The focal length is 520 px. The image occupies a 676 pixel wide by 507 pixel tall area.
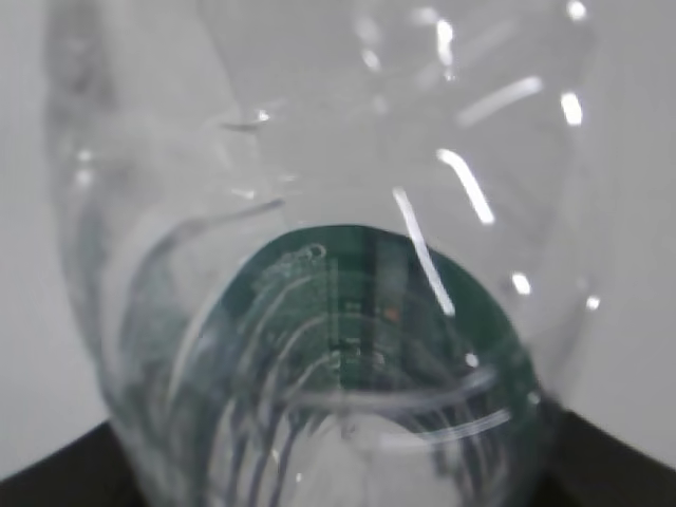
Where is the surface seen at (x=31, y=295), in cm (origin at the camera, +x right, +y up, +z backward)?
(-11.9, -2.3, -20.1)

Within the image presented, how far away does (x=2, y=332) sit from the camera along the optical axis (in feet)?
0.61

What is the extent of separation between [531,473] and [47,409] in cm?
19.3

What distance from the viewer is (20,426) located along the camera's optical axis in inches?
7.33

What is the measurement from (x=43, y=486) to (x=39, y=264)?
169 mm

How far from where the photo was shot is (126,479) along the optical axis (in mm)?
64

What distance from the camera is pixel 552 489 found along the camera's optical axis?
0.06 metres

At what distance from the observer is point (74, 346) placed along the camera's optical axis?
0.22 metres

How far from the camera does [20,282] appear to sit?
0.644 ft

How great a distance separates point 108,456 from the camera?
0.07 metres

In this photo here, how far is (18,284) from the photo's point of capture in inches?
7.68

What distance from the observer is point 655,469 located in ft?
0.21

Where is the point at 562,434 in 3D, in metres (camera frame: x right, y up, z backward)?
(0.032, -0.029, -0.075)

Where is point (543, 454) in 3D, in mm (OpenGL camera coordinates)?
(27, -30, -70)

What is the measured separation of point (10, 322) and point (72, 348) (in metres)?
0.03
